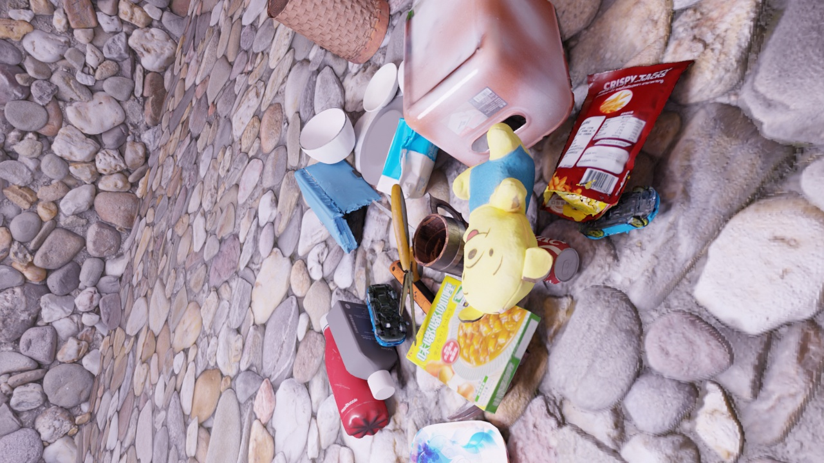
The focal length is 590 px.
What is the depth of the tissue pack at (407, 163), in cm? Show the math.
Opposite edges: (404, 119), (379, 191)
Real size across the line of sight ≈ 11.9 cm
Apparent size = √((404 − 379)² + (191 − 119)²) = 76 px
Distance from the camera = focal length × real size ÷ apparent size = 590 × 11.9 ÷ 76 = 92.4 cm
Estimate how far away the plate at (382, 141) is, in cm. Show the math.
Opposite edges: (401, 96), (368, 183)
Real size across the line of sight ≈ 17.5 cm
Apparent size = √((401 − 368)² + (183 − 96)²) = 93 px
Distance from the camera = focal length × real size ÷ apparent size = 590 × 17.5 ÷ 93 = 111.0 cm
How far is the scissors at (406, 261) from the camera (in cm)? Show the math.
Opposite edges: (400, 186), (412, 337)
Real size across the line of sight ≈ 21.4 cm
Apparent size = √((412 − 400)² + (337 − 186)²) = 151 px
Distance from the camera = focal length × real size ÷ apparent size = 590 × 21.4 ÷ 151 = 83.6 cm
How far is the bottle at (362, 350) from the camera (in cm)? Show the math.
Opposite edges: (334, 304), (393, 394)
Real size across the line of sight ≈ 17.4 cm
Apparent size = √((393 − 334)² + (394 − 304)²) = 108 px
Distance from the camera = focal length × real size ÷ apparent size = 590 × 17.4 ÷ 108 = 95.1 cm
